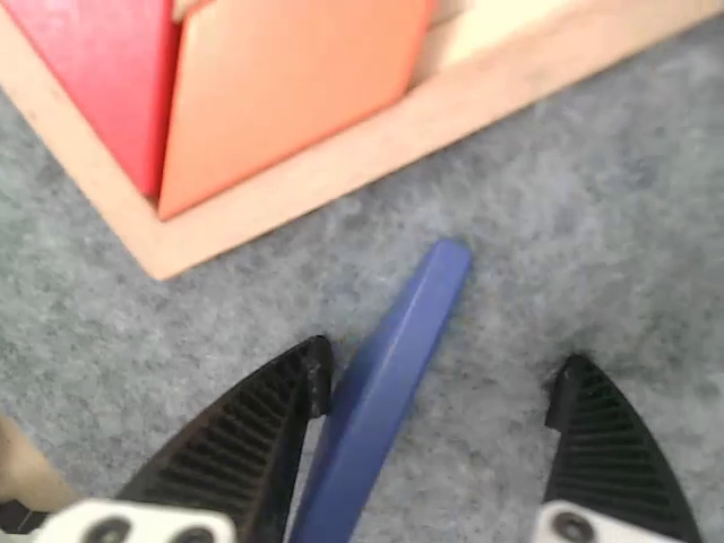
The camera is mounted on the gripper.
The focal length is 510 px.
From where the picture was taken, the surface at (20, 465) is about 5.7 inches away.
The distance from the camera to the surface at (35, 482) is 5.8 inches.
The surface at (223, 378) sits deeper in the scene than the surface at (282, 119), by 1.6 inches.
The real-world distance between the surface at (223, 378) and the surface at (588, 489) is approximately 3.2 inches.
